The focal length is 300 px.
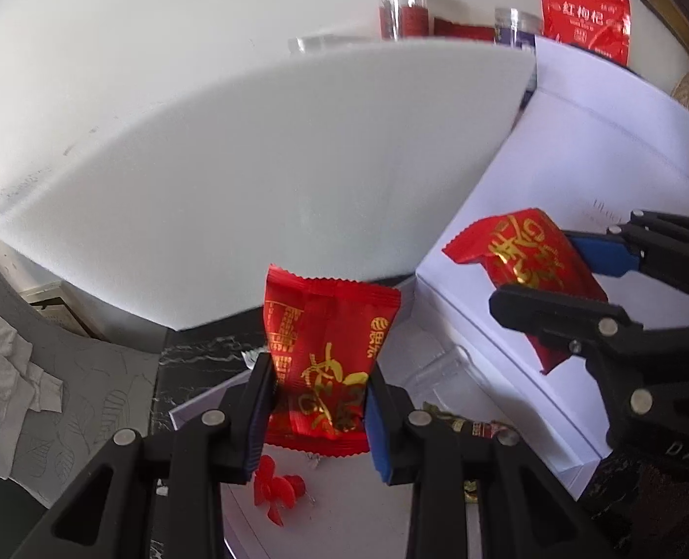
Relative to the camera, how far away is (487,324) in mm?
204

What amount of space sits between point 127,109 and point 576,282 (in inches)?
20.02

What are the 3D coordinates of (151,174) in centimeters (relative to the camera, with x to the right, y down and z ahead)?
(-9.2, -5.1, 11.7)

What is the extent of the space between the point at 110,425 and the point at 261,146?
65.6 cm

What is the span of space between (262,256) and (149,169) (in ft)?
0.387

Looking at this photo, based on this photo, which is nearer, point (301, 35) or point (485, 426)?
point (485, 426)

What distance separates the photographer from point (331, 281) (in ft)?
0.378

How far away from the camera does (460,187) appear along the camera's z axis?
0.788ft

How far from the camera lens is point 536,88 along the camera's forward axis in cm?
20.3

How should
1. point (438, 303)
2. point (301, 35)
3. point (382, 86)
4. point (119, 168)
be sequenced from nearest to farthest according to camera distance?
point (119, 168), point (382, 86), point (438, 303), point (301, 35)

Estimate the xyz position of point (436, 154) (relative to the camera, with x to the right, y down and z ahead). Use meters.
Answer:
(0.069, -0.092, 0.202)

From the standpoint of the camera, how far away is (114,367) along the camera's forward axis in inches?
20.63

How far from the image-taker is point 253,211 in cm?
18.0

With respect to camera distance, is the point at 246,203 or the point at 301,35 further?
the point at 301,35

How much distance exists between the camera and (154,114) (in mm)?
93

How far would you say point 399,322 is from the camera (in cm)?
27.4

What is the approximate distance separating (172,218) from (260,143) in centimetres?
6.4

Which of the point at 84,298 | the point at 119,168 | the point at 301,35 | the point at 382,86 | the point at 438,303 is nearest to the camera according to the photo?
the point at 119,168

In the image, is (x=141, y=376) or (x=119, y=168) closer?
(x=119, y=168)

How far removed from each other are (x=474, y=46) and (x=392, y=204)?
13.7 centimetres

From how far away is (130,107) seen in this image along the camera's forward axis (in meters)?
0.295

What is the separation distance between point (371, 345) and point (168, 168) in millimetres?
123

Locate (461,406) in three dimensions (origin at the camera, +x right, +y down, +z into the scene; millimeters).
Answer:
(98, 104, 219)
